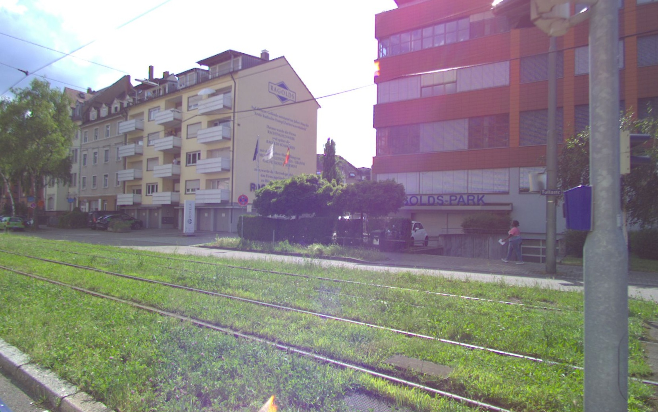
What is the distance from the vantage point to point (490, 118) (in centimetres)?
3272

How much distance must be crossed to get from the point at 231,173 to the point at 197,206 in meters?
5.79

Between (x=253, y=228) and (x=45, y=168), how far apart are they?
31.8 m

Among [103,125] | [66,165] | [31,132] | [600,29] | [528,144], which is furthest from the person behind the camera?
[103,125]

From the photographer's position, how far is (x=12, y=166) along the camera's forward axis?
40.6 meters

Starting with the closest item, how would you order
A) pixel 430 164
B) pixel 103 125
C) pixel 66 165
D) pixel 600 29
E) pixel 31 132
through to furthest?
pixel 600 29
pixel 430 164
pixel 31 132
pixel 66 165
pixel 103 125

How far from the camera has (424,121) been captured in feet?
116

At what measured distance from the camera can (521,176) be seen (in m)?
31.6

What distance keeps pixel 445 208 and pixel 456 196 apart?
1.52 metres

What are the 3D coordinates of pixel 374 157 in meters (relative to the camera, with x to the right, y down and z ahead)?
(4.22, -4.38, 37.43)

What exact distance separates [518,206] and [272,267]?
1024 inches

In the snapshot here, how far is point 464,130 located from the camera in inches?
1328

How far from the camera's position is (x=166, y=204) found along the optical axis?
40.0 metres

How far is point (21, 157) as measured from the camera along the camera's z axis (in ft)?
124

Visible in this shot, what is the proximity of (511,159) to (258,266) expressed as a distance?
2641 cm

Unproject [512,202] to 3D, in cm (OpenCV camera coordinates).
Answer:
(1424, -30, 3173)

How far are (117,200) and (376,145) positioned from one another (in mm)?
31318

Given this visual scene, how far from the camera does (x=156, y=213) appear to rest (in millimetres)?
43440

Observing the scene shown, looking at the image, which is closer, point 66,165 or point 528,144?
point 528,144

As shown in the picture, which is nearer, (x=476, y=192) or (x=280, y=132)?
(x=476, y=192)

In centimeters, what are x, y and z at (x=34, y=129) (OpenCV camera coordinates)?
(-2918, -734, 3760)

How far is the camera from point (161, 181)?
4257 cm

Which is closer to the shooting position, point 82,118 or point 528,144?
point 528,144
